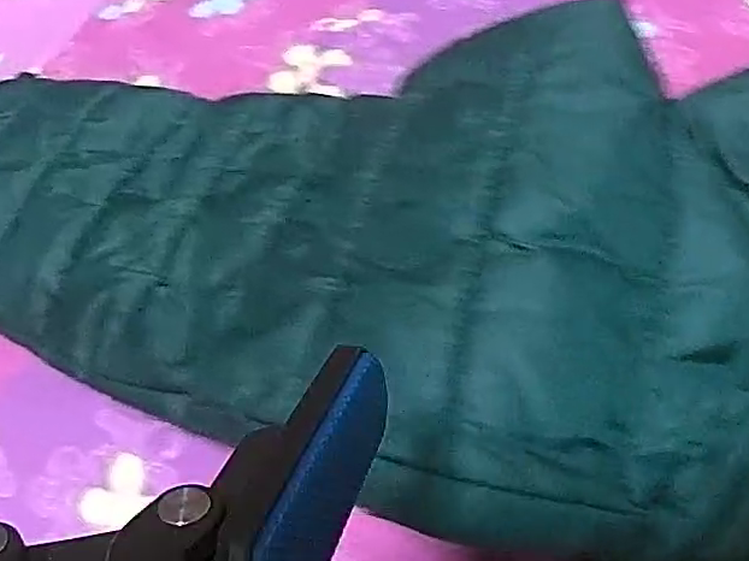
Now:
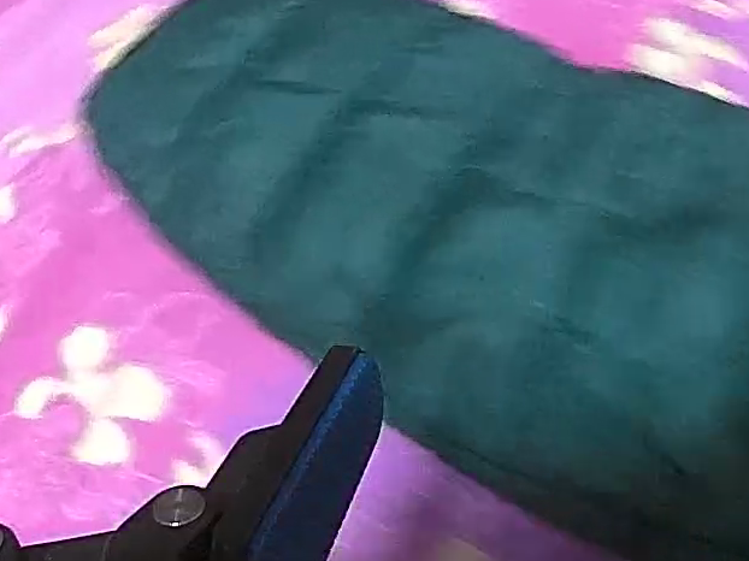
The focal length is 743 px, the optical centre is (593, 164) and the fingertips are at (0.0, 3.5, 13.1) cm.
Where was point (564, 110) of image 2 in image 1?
[184, 134]
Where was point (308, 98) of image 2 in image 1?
[19, 172]
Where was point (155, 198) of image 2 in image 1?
out of view
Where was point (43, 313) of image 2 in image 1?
out of view
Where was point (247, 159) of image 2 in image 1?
out of view
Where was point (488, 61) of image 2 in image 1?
[143, 115]
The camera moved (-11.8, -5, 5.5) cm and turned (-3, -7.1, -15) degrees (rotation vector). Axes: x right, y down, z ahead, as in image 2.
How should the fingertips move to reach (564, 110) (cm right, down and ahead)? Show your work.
Same point in image 1: (184, 134)
Lens distortion: too large to triangulate
Estimated depth ~ 24.1 cm
Right of the camera = (x - centre x) * depth / focal length = (564 - 593) * 24.1 / 743 = -0.9 cm
Down from the camera = (y - centre y) * depth / focal length = (110 - 164) * 24.1 / 743 = -1.8 cm
From the fingertips = (right, down, depth) - fingertips = (-0.9, -1.8, 24.1) - (0.0, 3.5, 13.1) = (-0.9, -5.3, 11.0) cm
Is that point where the fingertips would close? no
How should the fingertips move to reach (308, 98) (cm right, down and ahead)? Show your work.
Same point in image 1: (19, 172)
Lens distortion: too large to triangulate
Estimated depth ~ 22.6 cm
Right of the camera ~ -9.2 cm
Down from the camera ~ -2.1 cm
From the fingertips = (right, down, depth) - fingertips = (-9.2, -2.1, 22.6) - (0.0, 3.5, 13.1) = (-9.2, -5.6, 9.5) cm
Is that point where the fingertips would close? no
